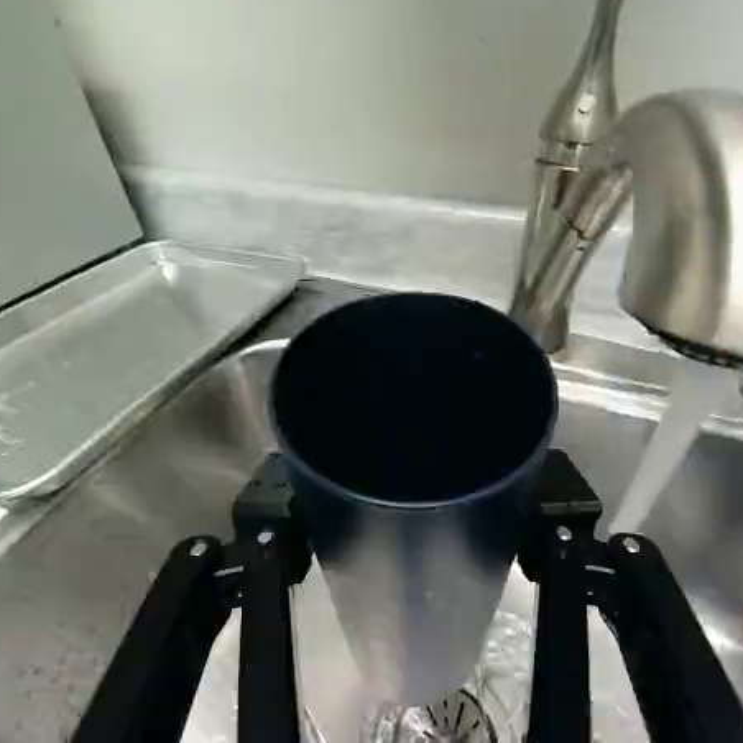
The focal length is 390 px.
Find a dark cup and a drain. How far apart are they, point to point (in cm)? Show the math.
Dark cup: at (413, 406), depth ≈ 17.0 cm
Drain: at (452, 719), depth ≈ 32.7 cm
Offset across the image ≈ 28.0 cm
Depth offset = 32.7 - 17.0 = 15.7 cm
Distance = sqrt(offset across the image^2 + depth offset^2) = sqrt(28.0^2 + 15.7^2) = 32.1 cm
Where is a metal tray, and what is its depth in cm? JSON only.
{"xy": [25, 396], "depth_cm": 31.3}
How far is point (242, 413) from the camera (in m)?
0.372
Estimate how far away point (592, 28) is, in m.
0.213
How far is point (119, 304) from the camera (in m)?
0.426
